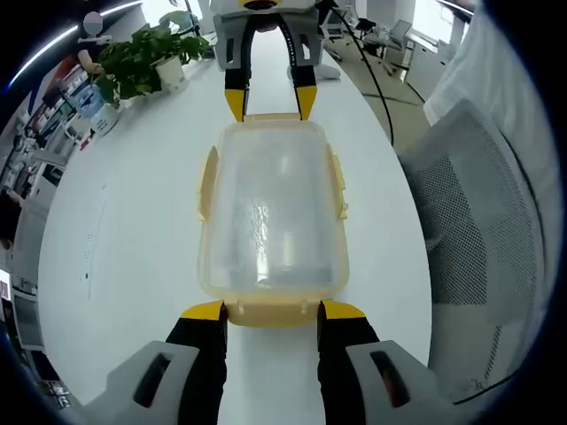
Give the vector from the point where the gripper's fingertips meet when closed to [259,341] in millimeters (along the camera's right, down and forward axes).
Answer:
(-21, 91, 50)

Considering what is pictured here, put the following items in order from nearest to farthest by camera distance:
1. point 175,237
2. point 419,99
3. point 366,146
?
1. point 175,237
2. point 366,146
3. point 419,99

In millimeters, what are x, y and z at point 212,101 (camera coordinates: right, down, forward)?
(-159, -265, 361)

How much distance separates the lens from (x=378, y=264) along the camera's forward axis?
199 millimetres

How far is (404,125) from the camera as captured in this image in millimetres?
1399

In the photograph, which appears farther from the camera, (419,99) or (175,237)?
(419,99)

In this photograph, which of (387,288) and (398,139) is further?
(398,139)

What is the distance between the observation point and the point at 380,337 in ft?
0.533

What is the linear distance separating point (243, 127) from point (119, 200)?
303mm

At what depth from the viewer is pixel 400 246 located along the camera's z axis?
0.672 ft

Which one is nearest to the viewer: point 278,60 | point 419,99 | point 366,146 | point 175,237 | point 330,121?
point 175,237

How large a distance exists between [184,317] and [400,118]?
213.9 centimetres

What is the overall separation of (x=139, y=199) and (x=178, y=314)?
0.211 metres

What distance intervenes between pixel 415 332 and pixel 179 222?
0.357 m

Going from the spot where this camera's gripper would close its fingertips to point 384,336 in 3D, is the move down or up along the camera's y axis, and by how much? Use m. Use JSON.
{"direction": "down", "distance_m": 0.094}

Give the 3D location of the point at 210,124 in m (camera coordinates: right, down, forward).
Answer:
(-0.137, -0.178, 0.322)

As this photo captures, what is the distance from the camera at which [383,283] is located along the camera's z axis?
189 millimetres

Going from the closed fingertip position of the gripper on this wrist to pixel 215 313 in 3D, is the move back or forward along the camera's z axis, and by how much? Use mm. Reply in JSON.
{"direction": "back", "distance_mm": 36}

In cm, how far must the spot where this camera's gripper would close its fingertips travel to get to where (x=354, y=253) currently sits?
12.4

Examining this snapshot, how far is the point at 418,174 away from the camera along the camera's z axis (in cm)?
23.9

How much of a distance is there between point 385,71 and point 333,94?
2932 millimetres

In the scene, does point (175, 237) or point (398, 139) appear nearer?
point (175, 237)

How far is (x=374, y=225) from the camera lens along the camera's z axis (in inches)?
8.64

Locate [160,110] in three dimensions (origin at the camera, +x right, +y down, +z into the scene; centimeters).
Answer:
(-33.4, -29.2, 38.6)

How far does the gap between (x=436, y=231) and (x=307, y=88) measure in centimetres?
26.4

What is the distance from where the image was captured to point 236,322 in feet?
0.356

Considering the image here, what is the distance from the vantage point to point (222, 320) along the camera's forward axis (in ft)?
0.290
